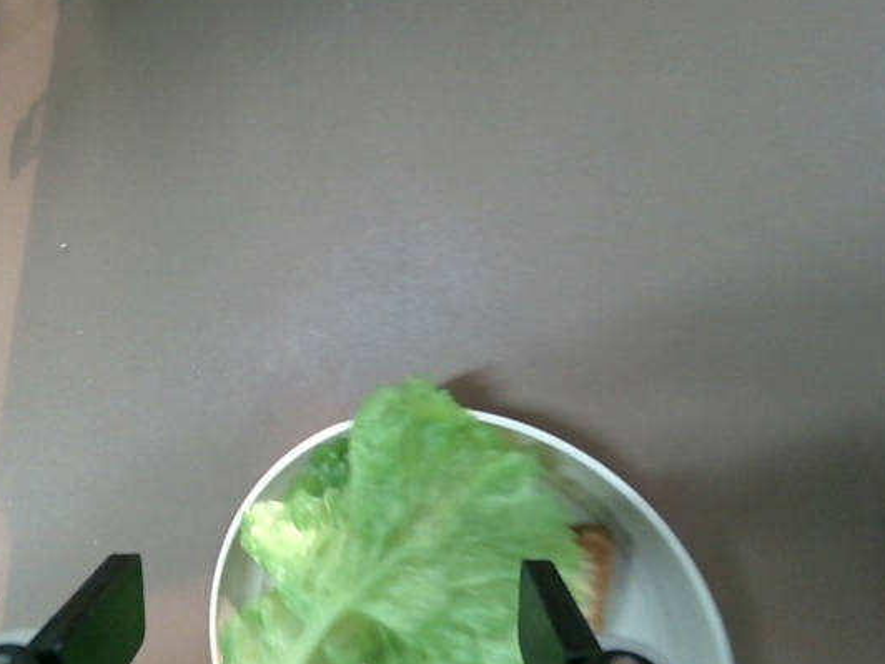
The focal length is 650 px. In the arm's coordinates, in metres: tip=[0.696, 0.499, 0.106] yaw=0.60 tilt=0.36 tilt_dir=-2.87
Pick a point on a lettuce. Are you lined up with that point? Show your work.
Lettuce: pixel (393, 551)
Going straight down, the gripper lands at: (407, 510)
Error right in the picture ≈ -0.005 m
Error up in the picture ≈ -0.015 m
Picture right, in the arm's axes = (cos(yaw), sin(yaw)) = (cos(0.60), sin(0.60)) = (0.825, 0.565)
Picture up, in the arm's axes = (-sin(yaw), cos(yaw)) = (-0.565, 0.825)
Move = error right × picture right + error up × picture up = -0.005 × (0.825, 0.565) + (-0.015) × (-0.565, 0.825) = (0.004, -0.015) m
Goal = tip + move = (0.696, 0.499) + (0.004, -0.015) = (0.700, 0.484) m
Distance to move = √(0.004² + (-0.015)²) = 0.016 m
Lined up (within 0.02 m)? 0.016 < 0.02, so yes
